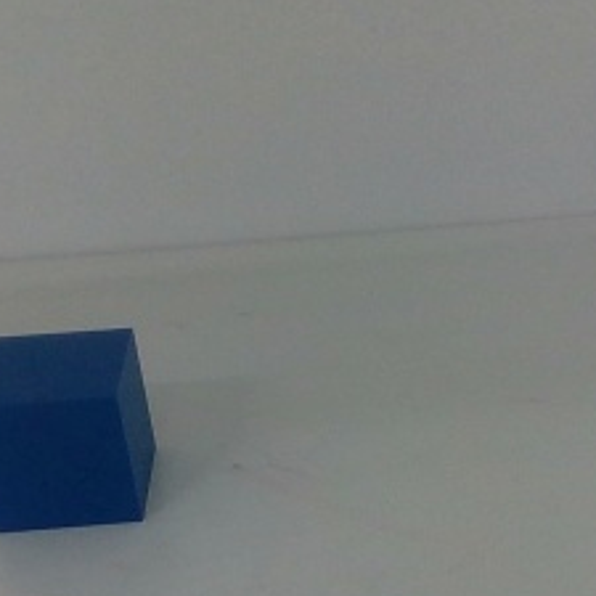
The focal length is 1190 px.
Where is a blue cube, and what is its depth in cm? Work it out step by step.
Pixel: (59, 433)
Endpoints: (49, 335), (64, 525)
Size in the image = √((64 − 49)² + (525 − 335)²) = 191 px
Real size ≈ 6.9 cm
Depth = focal length × real size / size in the image = 1190 × 6.9 / 191 = 43.0 cm
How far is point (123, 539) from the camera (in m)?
0.409
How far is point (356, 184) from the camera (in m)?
0.619
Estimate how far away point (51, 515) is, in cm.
41.1
